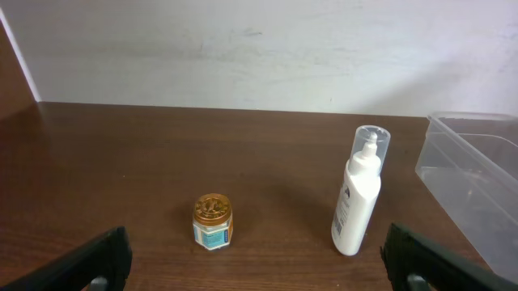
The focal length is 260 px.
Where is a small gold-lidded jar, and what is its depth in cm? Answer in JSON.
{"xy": [213, 225], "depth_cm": 26.6}
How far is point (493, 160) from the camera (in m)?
0.402
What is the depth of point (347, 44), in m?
0.555
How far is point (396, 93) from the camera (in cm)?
60.8
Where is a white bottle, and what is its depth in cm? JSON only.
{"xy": [362, 182], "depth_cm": 23.8}
